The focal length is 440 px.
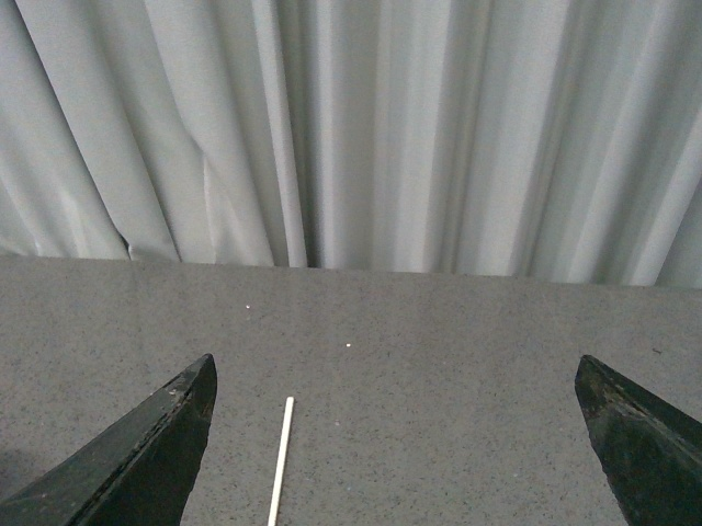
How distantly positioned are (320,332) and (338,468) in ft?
0.661

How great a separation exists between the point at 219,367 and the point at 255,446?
0.412ft

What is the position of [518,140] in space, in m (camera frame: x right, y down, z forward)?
(0.229, -0.176, 0.598)

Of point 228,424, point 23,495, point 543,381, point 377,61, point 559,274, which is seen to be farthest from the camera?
point 559,274

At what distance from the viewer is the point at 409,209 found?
67.4cm

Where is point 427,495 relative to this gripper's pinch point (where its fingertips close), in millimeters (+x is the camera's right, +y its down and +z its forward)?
(58, 176, 277)

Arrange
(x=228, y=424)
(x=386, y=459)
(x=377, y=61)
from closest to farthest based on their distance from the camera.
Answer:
(x=386, y=459), (x=228, y=424), (x=377, y=61)

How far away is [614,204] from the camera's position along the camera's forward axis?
0.631 meters

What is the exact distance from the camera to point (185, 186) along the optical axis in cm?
67.7

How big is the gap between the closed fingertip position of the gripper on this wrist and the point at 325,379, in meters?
0.412

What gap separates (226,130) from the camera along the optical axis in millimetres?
589

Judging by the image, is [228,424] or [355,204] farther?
[355,204]

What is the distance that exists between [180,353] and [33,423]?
0.516 ft

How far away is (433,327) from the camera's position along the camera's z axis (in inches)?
22.97

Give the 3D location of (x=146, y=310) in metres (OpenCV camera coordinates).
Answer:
(-0.287, 0.060, 0.609)

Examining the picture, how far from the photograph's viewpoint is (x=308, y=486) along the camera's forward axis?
0.384 metres

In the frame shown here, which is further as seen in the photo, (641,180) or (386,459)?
(641,180)

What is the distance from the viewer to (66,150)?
61.8 cm

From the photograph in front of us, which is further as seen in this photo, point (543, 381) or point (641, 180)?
point (641, 180)

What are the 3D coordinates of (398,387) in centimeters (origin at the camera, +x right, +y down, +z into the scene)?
(5.3, 13.3, 48.8)

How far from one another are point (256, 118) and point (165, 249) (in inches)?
10.55

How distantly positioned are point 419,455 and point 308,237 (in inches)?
16.18

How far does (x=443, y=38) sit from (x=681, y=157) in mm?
357

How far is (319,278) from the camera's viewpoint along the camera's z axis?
0.688 m

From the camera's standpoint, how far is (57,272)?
694 mm

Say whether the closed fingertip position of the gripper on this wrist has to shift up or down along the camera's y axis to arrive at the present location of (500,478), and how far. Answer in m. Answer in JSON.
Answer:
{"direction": "down", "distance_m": 0.168}

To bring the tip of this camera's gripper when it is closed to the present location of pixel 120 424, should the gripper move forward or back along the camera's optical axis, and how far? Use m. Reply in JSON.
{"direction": "back", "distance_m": 0.026}
